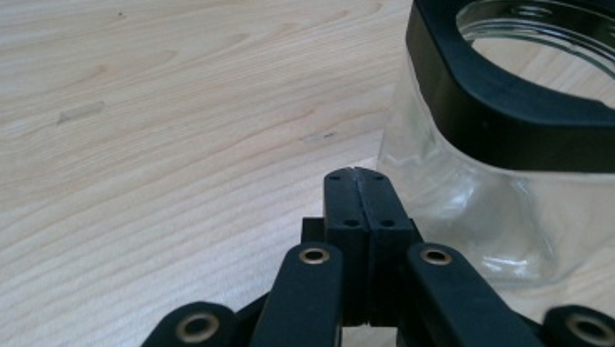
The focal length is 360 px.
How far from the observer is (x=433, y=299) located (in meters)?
0.060

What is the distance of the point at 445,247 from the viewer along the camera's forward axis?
0.248 ft

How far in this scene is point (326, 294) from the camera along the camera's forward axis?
0.203ft

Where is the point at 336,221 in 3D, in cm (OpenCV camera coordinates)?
(0.7, 1.1, 8.5)

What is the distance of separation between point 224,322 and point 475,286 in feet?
0.143

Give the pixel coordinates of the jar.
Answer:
(498,204)

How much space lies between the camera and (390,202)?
3.69 inches

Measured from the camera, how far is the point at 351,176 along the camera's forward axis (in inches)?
5.05

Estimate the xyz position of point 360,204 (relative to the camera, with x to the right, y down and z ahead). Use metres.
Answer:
(0.014, 0.008, 0.095)

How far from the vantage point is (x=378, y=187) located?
10.9 centimetres

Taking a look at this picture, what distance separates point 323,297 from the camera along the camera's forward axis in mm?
61

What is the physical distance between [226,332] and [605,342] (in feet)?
0.184

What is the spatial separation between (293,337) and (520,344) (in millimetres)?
32

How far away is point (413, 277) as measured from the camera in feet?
0.226
